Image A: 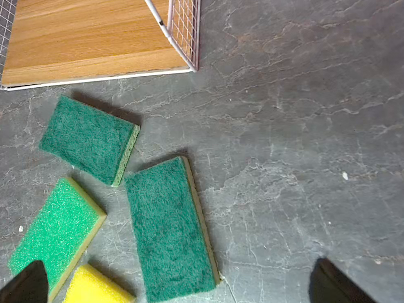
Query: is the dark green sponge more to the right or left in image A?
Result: Left.
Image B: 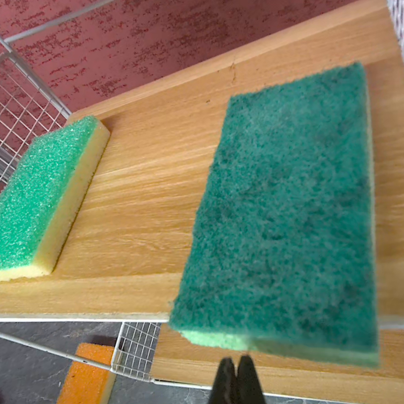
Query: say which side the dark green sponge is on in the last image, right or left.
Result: Right.
